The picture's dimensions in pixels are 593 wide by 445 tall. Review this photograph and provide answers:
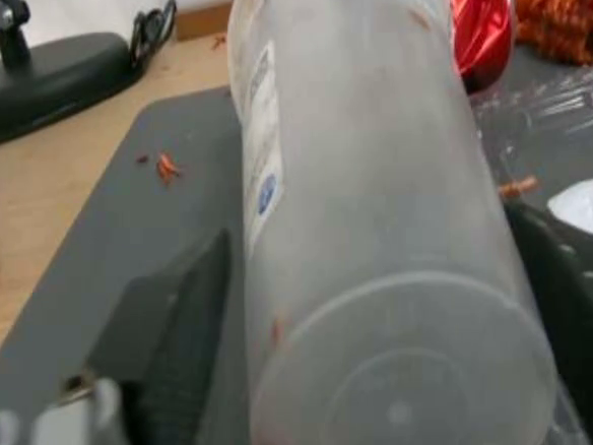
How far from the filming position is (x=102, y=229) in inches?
9.77

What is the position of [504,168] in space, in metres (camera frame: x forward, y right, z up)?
(0.198, 0.086, 0.017)

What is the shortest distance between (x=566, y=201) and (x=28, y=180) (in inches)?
11.93

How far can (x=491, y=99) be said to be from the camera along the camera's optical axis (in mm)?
231

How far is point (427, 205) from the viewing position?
0.094 meters

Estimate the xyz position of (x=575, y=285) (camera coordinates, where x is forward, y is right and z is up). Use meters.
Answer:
(0.095, 0.056, -0.010)

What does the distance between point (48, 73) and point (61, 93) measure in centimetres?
1.9

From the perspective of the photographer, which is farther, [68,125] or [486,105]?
[68,125]

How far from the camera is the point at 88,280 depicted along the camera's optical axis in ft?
0.711

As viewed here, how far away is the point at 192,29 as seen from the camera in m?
0.534

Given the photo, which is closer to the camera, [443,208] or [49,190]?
[443,208]

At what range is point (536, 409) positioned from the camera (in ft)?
0.306

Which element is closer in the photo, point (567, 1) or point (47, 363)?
point (47, 363)

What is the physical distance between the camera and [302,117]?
0.121 metres

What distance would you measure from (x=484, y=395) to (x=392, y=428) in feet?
0.059

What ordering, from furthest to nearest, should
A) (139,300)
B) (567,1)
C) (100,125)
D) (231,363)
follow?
(100,125)
(567,1)
(231,363)
(139,300)

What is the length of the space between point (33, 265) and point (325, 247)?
194 mm

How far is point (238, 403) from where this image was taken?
0.494 ft

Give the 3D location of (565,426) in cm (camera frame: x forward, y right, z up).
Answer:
(11.2, 6.3, -3.6)

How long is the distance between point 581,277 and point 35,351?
0.183m

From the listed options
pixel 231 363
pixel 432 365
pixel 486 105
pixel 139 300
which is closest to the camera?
pixel 432 365

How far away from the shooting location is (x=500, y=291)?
0.085 m
